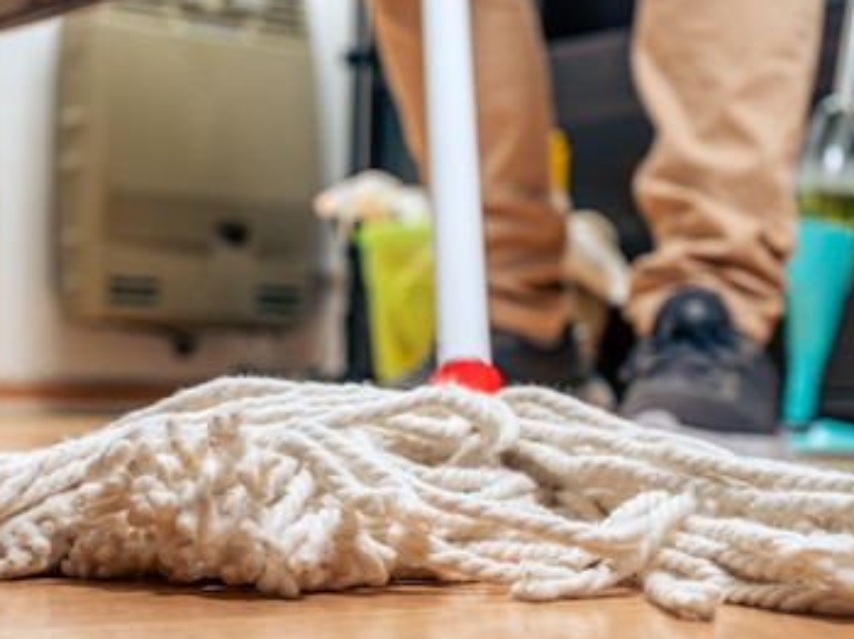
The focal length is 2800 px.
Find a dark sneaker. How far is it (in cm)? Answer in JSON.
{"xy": [701, 369], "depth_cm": 228.7}
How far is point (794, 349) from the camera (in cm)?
304.8
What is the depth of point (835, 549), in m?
1.724
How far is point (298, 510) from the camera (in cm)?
174.4
